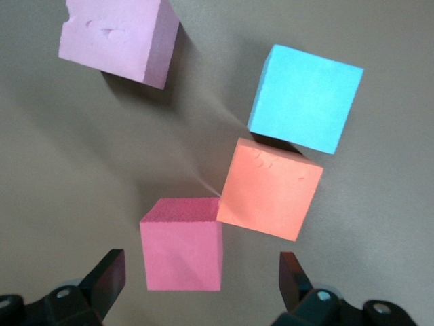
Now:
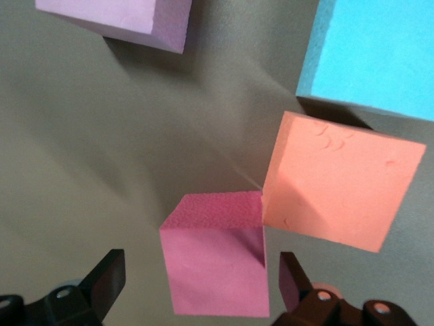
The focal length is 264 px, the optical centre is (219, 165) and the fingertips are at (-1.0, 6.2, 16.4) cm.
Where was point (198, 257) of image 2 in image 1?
[168, 244]
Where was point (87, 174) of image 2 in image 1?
[79, 177]
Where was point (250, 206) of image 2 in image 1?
[209, 208]
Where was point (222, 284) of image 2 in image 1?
[185, 265]
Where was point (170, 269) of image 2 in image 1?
[146, 253]
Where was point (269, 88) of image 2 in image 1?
[228, 120]
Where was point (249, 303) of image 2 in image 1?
[205, 280]
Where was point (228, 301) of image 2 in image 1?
[189, 279]
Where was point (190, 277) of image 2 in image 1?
[161, 260]
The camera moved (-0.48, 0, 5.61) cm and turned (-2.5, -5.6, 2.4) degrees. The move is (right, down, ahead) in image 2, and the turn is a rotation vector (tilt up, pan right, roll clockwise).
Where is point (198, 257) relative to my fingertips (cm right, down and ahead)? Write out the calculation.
Same point in image 1: (168, 244)
Lens distortion: small
With the camera's turn undone = (168, 244) rotated by (2.5, 5.6, -2.4) degrees = (198, 232)
Parallax in y = 232 - 257 = -25 px
Pixels from centre = 232 - 165 = 67 px
Depth = (focal length * move down - pixels from centre * move ahead) / parallax = (264 * 0 - 67 * 5.61) / (-25) = (0 - 375.87) / (-25) = -375.87 / (-25) = 15.0 cm
Right of the camera = (x - centre x) * depth / focal length = (198 - 219) * 15.0 / 264 = -1.2 cm
Down from the camera = (y - centre y) * depth / focal length = (257 - 165) * 15.0 / 264 = 5.2 cm
From the fingertips = (right, down, depth) - fingertips = (-1.2, 5.2, 15.0) - (-1.0, 6.2, 16.4) = (-0.2, -1.0, -1.4) cm
Would the fingertips close on that exact spot? maybe
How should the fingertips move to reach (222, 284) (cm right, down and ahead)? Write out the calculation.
Same point in image 1: (185, 265)
Lens distortion: small
With the camera's turn undone = (185, 265) rotated by (2.5, 5.6, -2.4) degrees = (215, 252)
Parallax in y = 252 - 284 = -32 px
Pixels from centre = 252 - 165 = 87 px
Depth = (focal length * move down - pixels from centre * move ahead) / parallax = (264 * 0 - 87 * 5.61) / (-32) = (0 - 488.07) / (-32) = -488.07 / (-32) = 15.3 cm
Right of the camera = (x - centre x) * depth / focal length = (222 - 219) * 15.3 / 264 = 0.2 cm
Down from the camera = (y - centre y) * depth / focal length = (284 - 165) * 15.3 / 264 = 6.9 cm
From the fingertips = (right, down, depth) - fingertips = (0.2, 6.9, 15.3) - (-1.0, 6.2, 16.4) = (1.2, 0.7, -1.1) cm
Would the fingertips close on that exact spot? yes
